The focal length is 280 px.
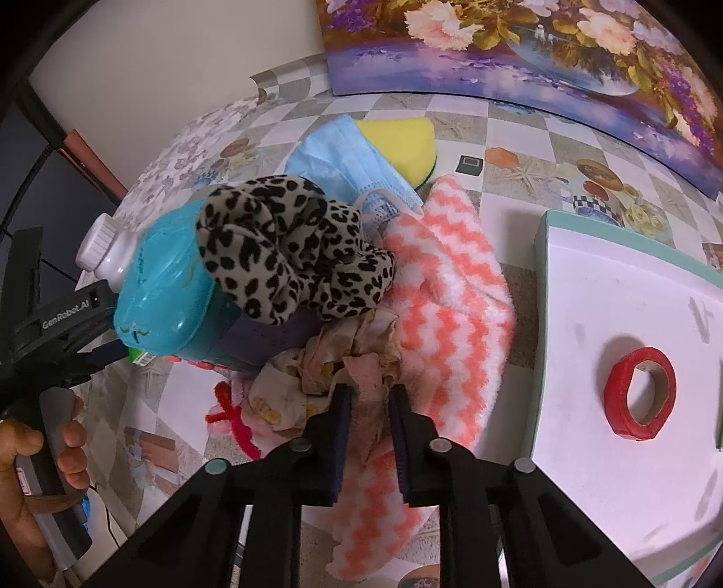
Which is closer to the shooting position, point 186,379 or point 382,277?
point 382,277

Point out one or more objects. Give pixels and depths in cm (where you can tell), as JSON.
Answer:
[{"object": "blue face mask", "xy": [348, 162], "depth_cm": 15.6}, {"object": "red tape roll", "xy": [640, 394]}, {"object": "flower painting", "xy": [543, 53]}, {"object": "crumpled pinkish cloth", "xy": [348, 375], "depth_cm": 12.0}, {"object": "white tray", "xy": [610, 338]}, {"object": "leopard-print scrunchie", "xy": [288, 243], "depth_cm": 10.2}]

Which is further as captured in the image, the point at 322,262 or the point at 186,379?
the point at 186,379

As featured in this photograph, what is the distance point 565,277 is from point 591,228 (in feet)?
0.123

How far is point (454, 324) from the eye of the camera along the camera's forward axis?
139 mm

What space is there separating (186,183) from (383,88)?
11.68 inches

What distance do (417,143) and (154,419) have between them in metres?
0.306

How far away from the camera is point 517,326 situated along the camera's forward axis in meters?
0.140

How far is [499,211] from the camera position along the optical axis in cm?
16.9

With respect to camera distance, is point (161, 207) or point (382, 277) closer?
point (382, 277)

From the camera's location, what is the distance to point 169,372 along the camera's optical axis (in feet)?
0.609

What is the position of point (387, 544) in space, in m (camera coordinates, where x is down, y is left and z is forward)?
(0.108, -0.010, 0.100)

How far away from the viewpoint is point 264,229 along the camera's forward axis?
0.084m

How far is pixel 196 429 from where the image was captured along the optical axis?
0.162 meters

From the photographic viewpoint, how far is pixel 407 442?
0.081m

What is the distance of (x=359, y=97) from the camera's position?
275mm

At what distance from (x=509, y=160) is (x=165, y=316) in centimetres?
25.9

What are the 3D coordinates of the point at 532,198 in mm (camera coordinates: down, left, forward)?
(-89, -124, 166)
